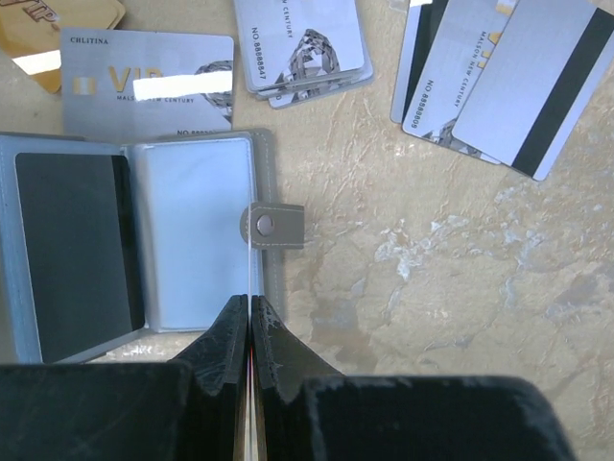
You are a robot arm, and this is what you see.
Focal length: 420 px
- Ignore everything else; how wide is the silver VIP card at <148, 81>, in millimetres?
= 52
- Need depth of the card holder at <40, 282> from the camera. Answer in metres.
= 0.168
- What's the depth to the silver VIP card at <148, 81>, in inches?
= 8.3
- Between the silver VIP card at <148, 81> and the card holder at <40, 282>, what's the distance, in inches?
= 4.4
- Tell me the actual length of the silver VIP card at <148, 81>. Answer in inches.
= 3.4
